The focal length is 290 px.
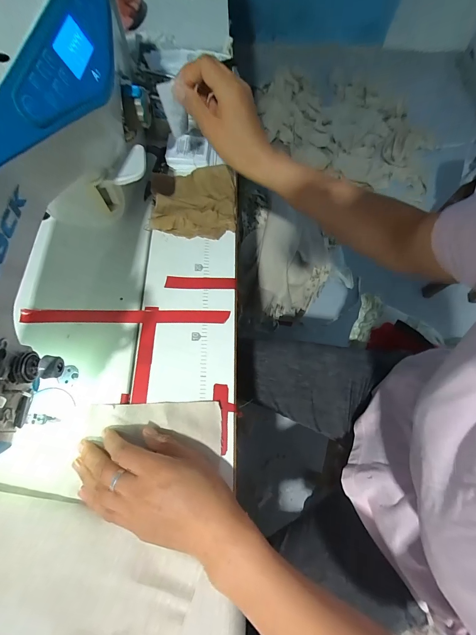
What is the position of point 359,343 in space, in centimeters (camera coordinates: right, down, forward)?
(27.6, 6.0, 66.1)

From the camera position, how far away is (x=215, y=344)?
0.36 meters

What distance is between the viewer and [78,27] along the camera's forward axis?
25.8cm

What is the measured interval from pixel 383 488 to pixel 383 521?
0.131ft

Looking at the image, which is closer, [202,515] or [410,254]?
[202,515]

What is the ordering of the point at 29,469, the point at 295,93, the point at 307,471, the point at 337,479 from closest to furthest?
1. the point at 29,469
2. the point at 337,479
3. the point at 307,471
4. the point at 295,93

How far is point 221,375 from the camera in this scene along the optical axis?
34.9cm

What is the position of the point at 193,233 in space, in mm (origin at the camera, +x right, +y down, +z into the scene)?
(-63, -119, 414)

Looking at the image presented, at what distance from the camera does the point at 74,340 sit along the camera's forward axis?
35.4 centimetres

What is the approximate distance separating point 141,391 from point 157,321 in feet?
0.28

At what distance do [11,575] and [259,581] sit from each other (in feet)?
0.75

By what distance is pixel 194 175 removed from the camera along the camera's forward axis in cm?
44.9

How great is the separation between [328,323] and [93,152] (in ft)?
3.35

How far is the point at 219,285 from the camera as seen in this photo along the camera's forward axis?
38.9 cm

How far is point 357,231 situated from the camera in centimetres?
38.0

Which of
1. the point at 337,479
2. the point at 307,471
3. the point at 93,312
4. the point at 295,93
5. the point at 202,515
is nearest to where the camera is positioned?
the point at 202,515

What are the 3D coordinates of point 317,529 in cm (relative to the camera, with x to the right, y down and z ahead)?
(12.7, 34.1, 46.9)

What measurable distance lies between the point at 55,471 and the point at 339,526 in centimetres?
43.4

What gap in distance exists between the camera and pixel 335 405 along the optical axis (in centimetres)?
50.7

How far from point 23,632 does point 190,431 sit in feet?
0.70

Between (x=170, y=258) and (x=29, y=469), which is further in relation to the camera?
(x=170, y=258)

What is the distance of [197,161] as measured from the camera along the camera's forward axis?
1.460 ft

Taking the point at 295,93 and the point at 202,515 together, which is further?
the point at 295,93
